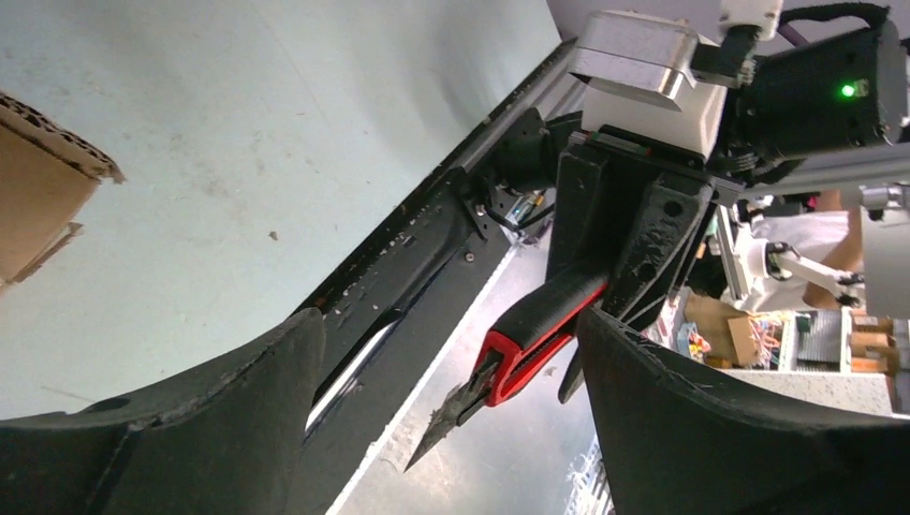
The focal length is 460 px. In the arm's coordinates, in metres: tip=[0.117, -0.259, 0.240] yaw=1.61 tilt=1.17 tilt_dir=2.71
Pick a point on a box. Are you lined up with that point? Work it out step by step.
Box: at (55, 168)
Going straight down, the gripper lands at: (202, 304)
Gap right in the image ≈ -0.090 m
Gap up in the image ≈ 0.053 m
Image right, in the arm's axes = (cos(yaw), sin(yaw)) = (cos(1.61), sin(1.61)) = (-0.039, 0.999)
Image up, in the arm's axes = (-sin(yaw), cos(yaw)) = (-0.999, -0.039)
Move = gap right × image right + gap up × image up = -0.090 × (-0.039, 0.999) + 0.053 × (-0.999, -0.039) = (-0.049, -0.092) m
Target = tip + move = (0.117, -0.259) + (-0.049, -0.092) = (0.068, -0.351) m
Distance to move = √((-0.049)² + (-0.092)²) = 0.104 m
Lined up (within 0.02 m)? 0.104 ≥ 0.02, so no
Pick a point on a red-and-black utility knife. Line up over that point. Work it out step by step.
Red-and-black utility knife: at (532, 332)
Going straight down, the gripper lands at: (202, 304)
Gap right in the image ≈ 0.024 m
Gap up in the image ≈ -0.007 m
Image right, in the arm's axes = (cos(yaw), sin(yaw)) = (cos(1.61), sin(1.61)) = (-0.039, 0.999)
Image up, in the arm's axes = (-sin(yaw), cos(yaw)) = (-0.999, -0.039)
Move = gap right × image right + gap up × image up = 0.024 × (-0.039, 0.999) + (-0.007) × (-0.999, -0.039) = (0.006, 0.024) m
Target = tip + move = (0.117, -0.259) + (0.006, 0.024) = (0.123, -0.235) m
Distance to move = √(0.006² + 0.024²) = 0.025 m
Lined up already (within 0.02 m)? 0.025 ≥ 0.02, so no
